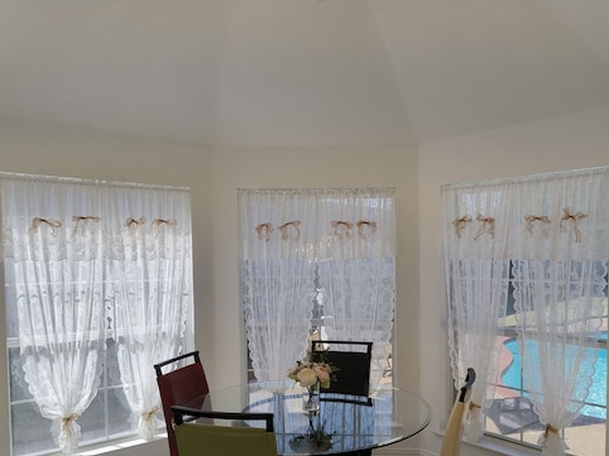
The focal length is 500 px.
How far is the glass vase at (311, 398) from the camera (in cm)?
286.8
